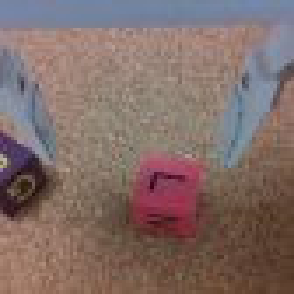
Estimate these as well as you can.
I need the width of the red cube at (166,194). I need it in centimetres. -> 3.1 centimetres
